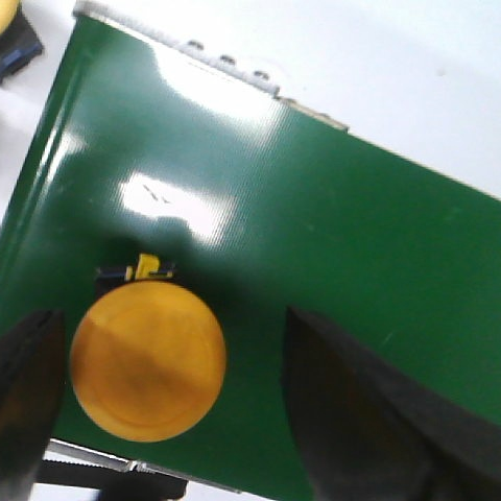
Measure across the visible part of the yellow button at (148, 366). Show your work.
True size ≈ 4.3 cm
Edges: (148, 281), (148, 440)
Apparent size = 440 − 281 = 159 px
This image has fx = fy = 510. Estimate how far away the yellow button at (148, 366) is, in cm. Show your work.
Distance = focal length × true size / apparent size = 510 × 4.3 / 159 = 13.8 cm
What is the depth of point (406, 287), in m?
0.214
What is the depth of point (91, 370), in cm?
13.7
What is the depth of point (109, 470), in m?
0.221
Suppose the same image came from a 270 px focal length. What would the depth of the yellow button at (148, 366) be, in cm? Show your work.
Distance = focal length × true size / apparent size = 270 × 4.3 / 159 = 7.3 cm
